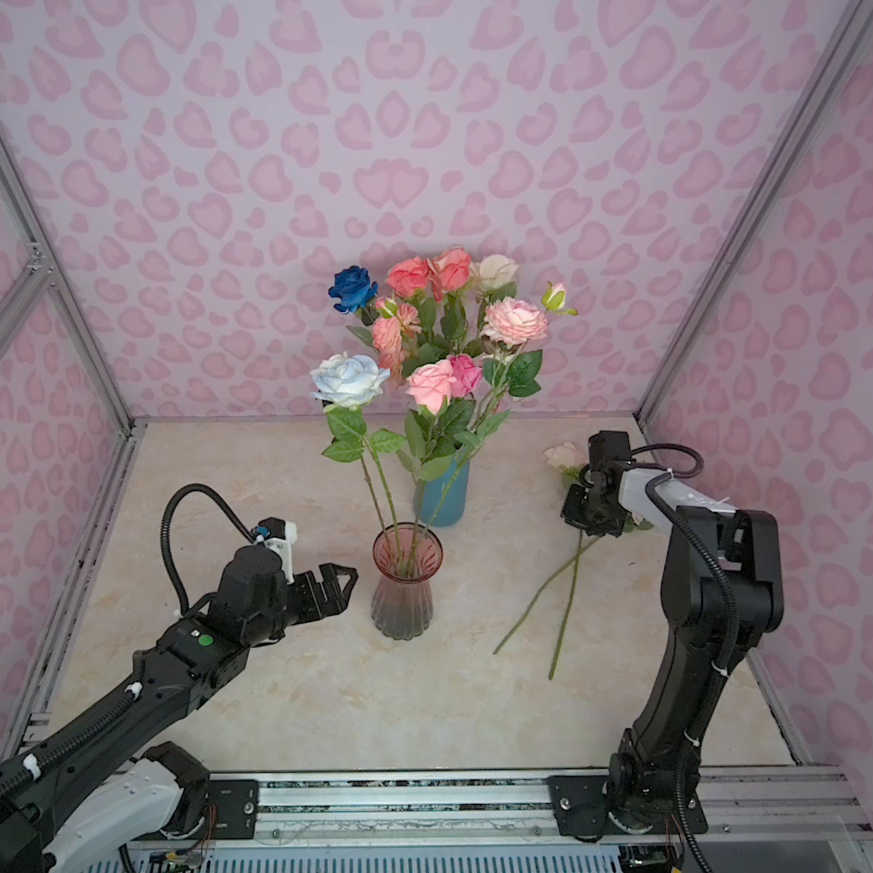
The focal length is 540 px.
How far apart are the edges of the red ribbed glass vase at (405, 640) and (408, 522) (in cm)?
20.5
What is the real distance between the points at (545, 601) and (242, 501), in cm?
60.0
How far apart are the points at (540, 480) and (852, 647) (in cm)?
53.1
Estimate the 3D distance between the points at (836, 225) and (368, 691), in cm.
96.6
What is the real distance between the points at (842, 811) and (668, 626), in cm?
47.0
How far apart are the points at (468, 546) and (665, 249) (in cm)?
63.8
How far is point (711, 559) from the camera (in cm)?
51.9
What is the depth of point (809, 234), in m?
0.82
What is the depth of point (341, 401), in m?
0.64
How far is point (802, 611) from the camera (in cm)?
84.5
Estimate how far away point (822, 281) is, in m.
0.80
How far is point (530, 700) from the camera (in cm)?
84.8
